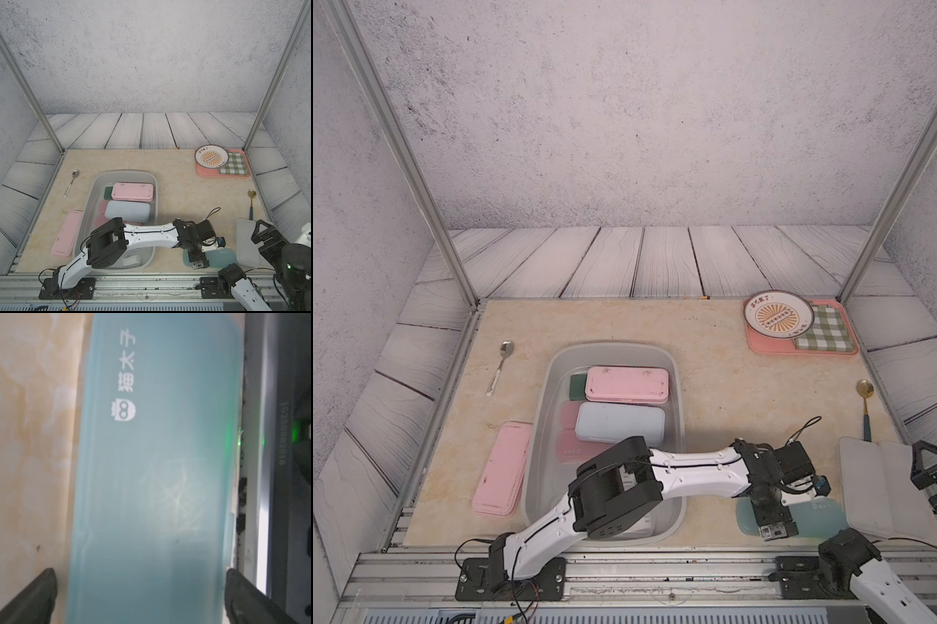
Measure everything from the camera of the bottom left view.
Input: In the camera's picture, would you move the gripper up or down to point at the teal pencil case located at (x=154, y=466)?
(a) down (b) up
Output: b
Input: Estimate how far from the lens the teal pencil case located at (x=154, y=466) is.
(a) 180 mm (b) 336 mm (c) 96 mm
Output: c
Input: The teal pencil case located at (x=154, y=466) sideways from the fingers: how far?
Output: 11 mm right
